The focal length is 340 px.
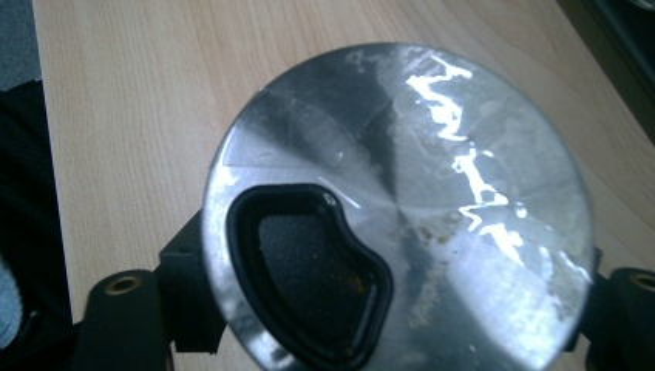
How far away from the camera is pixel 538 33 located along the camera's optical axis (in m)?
0.208

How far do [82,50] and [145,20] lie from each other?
1.63 inches

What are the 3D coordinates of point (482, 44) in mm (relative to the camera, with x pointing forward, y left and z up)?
(204, -95, 86)

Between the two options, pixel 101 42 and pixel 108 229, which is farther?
pixel 101 42

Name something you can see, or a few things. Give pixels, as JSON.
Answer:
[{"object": "metal lid", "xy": [397, 204]}]

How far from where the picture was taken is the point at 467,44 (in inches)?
8.03

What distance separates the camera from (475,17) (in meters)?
0.210

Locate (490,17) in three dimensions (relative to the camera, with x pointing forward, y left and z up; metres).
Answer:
(0.210, -0.103, 0.106)

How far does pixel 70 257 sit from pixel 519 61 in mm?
271

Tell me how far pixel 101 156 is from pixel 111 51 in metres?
0.069

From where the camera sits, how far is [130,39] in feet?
0.673

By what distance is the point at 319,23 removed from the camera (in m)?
0.208

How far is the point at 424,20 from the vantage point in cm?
20.9

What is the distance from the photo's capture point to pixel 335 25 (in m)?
0.207

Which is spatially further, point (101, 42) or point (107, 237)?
point (101, 42)

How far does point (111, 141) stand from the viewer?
7.28 inches

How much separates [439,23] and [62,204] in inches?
9.40
